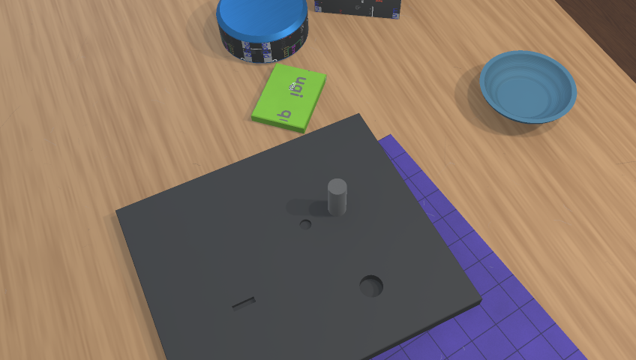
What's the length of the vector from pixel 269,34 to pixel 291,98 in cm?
6.1 cm
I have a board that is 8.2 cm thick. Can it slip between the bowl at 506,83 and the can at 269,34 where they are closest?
yes
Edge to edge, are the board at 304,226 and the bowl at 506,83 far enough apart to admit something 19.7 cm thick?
no
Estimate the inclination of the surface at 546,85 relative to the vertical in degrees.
51 deg
